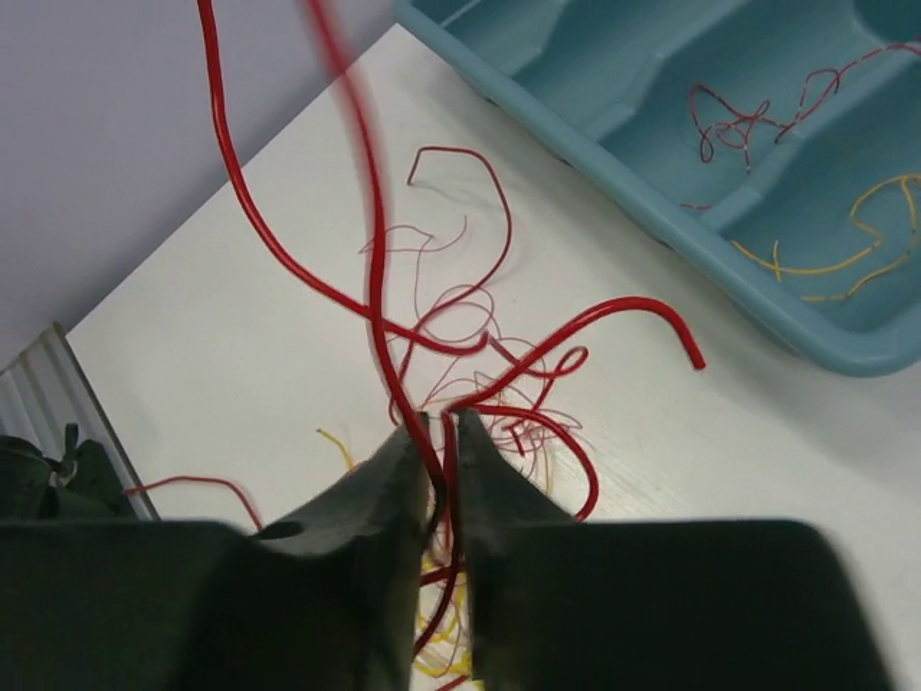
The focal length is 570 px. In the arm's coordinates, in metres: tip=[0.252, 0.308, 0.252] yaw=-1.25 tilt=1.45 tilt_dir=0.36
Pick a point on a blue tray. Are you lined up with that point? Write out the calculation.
Blue tray: pixel (596, 75)
Spot straight below the gripper: (587, 582)
Error right in the picture ≈ 0.065 m
Error up in the picture ≈ 0.403 m
Picture right, in the arm's axes = (cos(yaw), sin(yaw)) = (cos(-1.25), sin(-1.25)) = (0.315, -0.949)
Picture up, in the arm's axes = (-sin(yaw), cos(yaw)) = (0.949, 0.315)
Move = error right × picture right + error up × picture up = 0.065 × (0.315, -0.949) + 0.403 × (0.949, 0.315) = (0.403, 0.065) m
Target = tip + move = (0.252, 0.308) + (0.403, 0.065) = (0.655, 0.373) m
Distance to move = √(0.403² + 0.065²) = 0.408 m
Lined up (within 0.02 m)? 0.408 ≥ 0.02, so no
